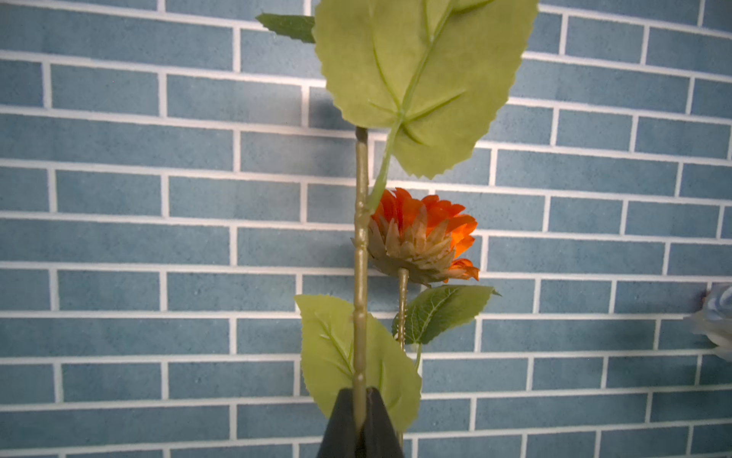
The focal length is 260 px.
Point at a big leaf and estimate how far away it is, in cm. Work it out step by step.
Pixel: (420, 61)
Edge pixels: (328, 89), (509, 89)
Size in pixels = 509 - 328 = 181 px
True size: about 5.4 cm
Distance = focal length * true size / size in pixels = 260 * 5.4 / 181 = 7.8 cm
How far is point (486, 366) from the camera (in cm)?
27.3
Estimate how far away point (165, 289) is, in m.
0.235
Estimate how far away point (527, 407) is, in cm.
28.1
